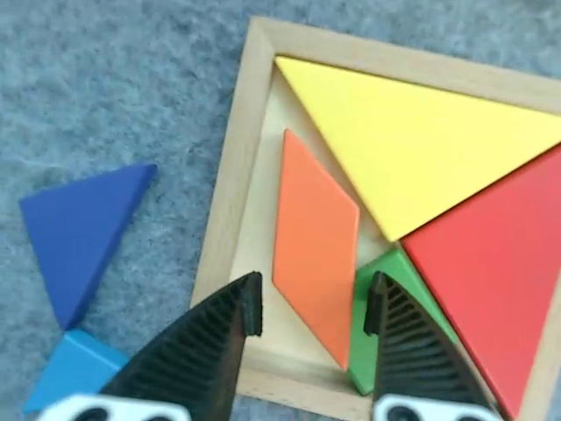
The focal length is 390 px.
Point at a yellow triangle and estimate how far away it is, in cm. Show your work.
Pixel: (412, 148)
Edges: (388, 239), (421, 85)
Apparent size = sqrt((421 - 388)^2 + (239 - 85)^2) = 157 px
True size: about 4.9 cm
Distance = focal length * true size / apparent size = 390 * 4.9 / 157 = 12.2 cm
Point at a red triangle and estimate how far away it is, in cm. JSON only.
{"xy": [499, 272], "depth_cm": 12.4}
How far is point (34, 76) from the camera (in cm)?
13.7
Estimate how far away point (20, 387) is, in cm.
14.6
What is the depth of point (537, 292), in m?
0.12
